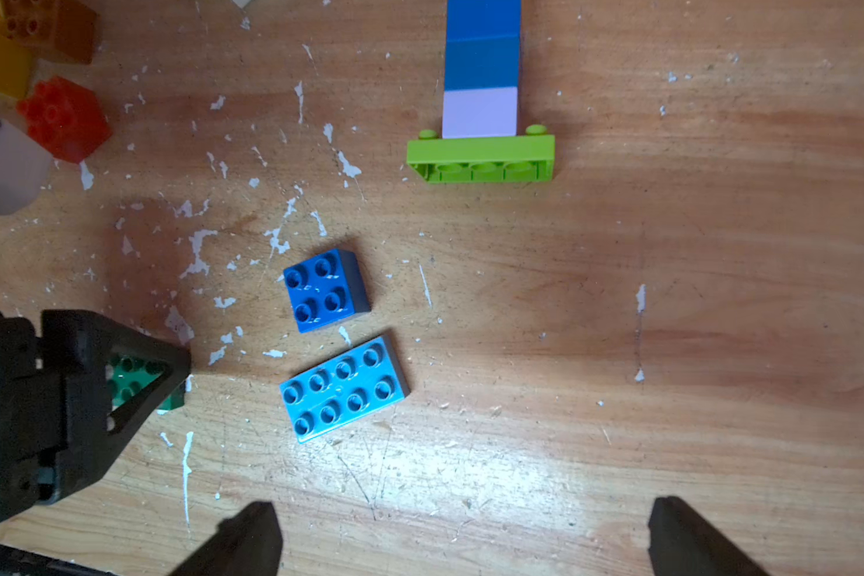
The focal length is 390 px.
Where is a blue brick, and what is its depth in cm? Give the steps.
Pixel: (324, 288)
Edge pixels: (290, 301), (361, 276)
Span in the image = √((361 - 290)² + (301 - 276)²) = 75 px
True span ≈ 3.7 cm
Depth = focal length × true span / span in the image = 390 × 3.7 / 75 = 19.2 cm
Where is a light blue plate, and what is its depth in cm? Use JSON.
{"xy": [344, 386], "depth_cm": 20.2}
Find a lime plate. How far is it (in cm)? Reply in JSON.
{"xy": [479, 159], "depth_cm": 16.8}
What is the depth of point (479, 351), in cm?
19.9
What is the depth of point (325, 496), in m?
0.215
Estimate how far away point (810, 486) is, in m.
0.171
